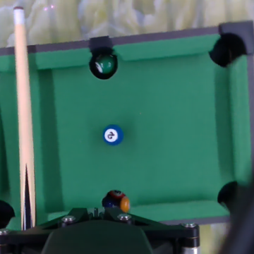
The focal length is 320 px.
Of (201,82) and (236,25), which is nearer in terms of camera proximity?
(236,25)

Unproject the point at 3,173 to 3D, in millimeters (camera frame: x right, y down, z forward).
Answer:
(-150, 56, 375)

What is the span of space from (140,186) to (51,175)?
11.1 cm

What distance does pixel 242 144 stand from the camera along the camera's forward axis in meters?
0.381

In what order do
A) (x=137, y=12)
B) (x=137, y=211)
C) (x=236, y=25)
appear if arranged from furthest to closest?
1. (x=137, y=12)
2. (x=137, y=211)
3. (x=236, y=25)

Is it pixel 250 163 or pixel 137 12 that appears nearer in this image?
pixel 250 163

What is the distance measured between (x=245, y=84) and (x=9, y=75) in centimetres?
27.0

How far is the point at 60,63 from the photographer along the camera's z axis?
0.360 meters

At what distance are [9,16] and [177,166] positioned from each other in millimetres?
291

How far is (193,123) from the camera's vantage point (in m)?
0.389

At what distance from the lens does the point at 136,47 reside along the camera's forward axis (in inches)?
14.07

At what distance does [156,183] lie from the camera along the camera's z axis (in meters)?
0.393

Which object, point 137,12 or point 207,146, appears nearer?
point 207,146

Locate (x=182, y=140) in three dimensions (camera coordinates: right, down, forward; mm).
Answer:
(66, 16, 390)

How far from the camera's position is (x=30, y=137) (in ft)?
1.124

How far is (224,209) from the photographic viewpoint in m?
0.387

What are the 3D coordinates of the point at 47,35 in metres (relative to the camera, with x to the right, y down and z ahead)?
(-0.106, -0.122, 0.420)

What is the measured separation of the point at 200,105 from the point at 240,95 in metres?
0.044

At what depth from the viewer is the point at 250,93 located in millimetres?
368

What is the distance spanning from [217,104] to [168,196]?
0.409 ft

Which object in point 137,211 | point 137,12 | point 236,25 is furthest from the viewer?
point 137,12

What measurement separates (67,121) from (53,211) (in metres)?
0.114

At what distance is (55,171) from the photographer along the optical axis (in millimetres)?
384
